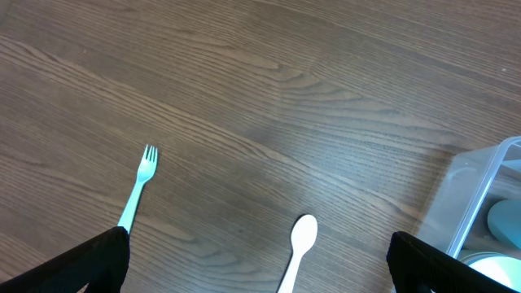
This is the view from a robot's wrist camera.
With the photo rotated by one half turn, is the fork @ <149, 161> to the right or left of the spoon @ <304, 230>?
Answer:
Right.
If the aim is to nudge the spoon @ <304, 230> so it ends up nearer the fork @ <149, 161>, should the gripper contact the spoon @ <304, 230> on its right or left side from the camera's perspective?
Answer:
Right.
